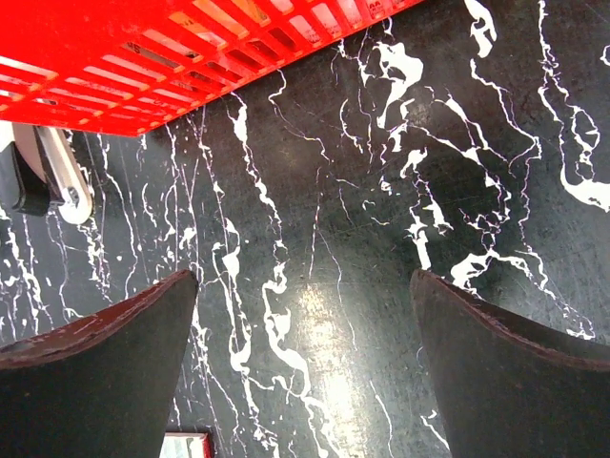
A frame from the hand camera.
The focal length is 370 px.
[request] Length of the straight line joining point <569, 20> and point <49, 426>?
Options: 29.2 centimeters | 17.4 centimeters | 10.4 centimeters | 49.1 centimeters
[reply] 29.2 centimeters
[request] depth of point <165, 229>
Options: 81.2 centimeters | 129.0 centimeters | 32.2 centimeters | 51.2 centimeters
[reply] 32.2 centimeters
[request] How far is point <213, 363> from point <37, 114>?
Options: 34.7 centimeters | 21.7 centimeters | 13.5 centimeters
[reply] 21.7 centimeters
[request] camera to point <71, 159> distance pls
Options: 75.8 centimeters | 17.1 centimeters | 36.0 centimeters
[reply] 36.0 centimeters
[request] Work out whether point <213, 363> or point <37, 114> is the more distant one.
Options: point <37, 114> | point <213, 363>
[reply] point <213, 363>
